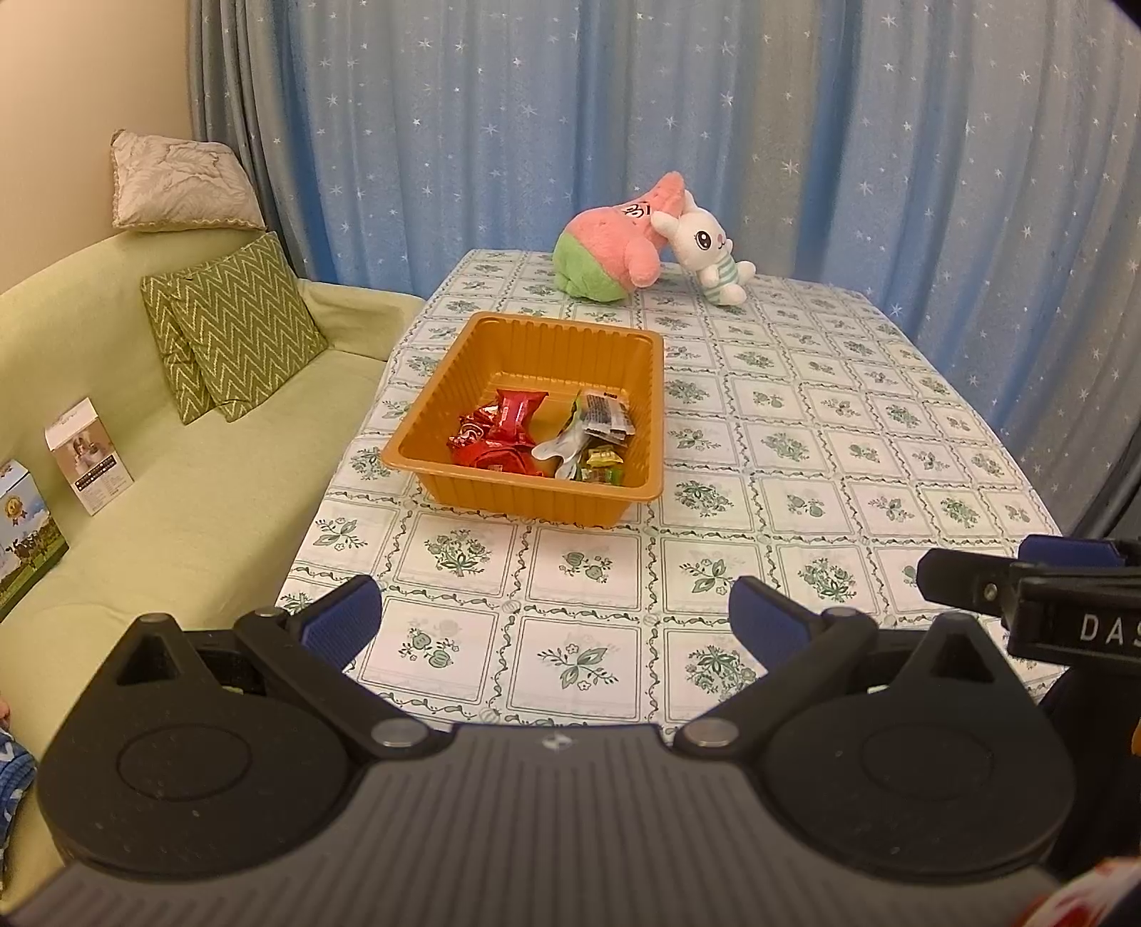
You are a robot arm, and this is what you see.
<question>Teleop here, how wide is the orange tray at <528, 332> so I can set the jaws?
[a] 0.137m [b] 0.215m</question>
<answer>[b]</answer>
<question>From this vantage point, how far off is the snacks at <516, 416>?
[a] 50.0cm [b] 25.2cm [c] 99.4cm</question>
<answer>[a]</answer>
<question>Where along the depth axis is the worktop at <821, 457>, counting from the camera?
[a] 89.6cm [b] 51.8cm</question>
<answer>[b]</answer>
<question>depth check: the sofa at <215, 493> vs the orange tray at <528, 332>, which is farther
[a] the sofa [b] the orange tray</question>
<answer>[a]</answer>
